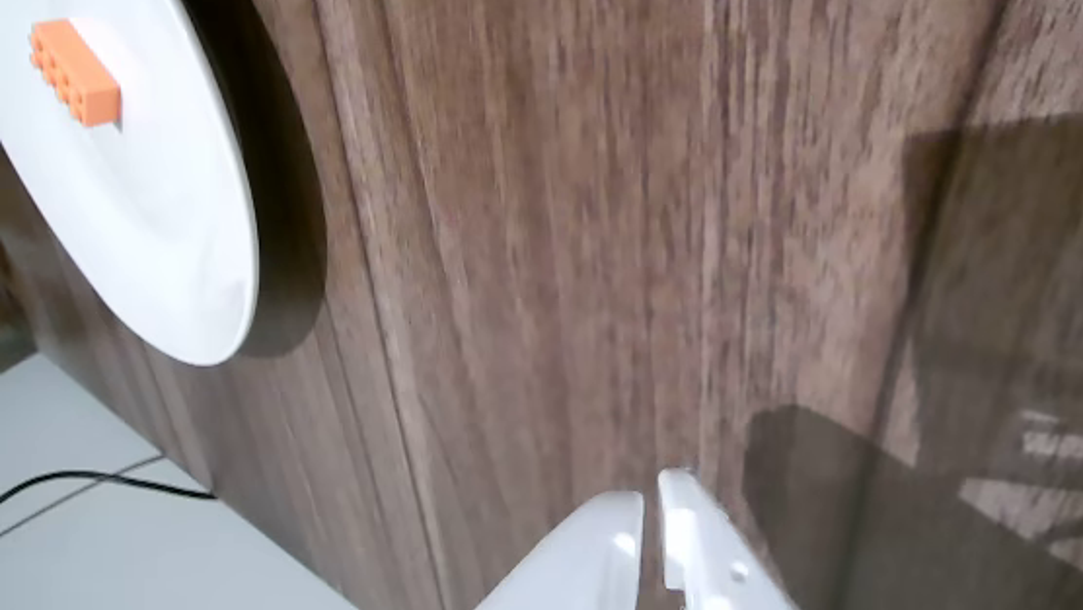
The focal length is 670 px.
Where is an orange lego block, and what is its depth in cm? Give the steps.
Location: (76, 75)
Endpoints: (54, 90), (96, 57)
Span in pixels = sqrt((96 - 54)^2 + (90 - 57)^2) = 53 px
Physical span: about 1.6 cm
Depth = focal length * physical span / span in pixels = 670 * 1.6 / 53 = 20.2 cm
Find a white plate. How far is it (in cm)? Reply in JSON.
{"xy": [166, 244], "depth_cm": 23.7}
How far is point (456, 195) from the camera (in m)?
0.158
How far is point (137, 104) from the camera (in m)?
0.216
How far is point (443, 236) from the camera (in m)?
0.167
